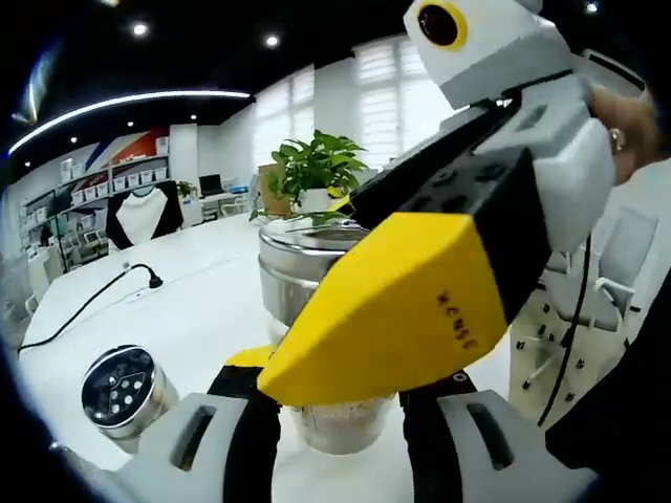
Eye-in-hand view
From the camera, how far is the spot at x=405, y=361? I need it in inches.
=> Roughly 1.4 in.
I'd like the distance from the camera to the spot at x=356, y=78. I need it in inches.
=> It's about 85.2 in away.
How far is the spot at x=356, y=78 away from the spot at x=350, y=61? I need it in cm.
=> I'd say 31.8 cm.
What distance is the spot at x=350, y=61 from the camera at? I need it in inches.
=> Close to 83.0 in.
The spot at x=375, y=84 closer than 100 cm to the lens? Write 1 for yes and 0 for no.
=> 0
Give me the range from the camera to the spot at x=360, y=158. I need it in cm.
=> I'd say 254.7 cm.
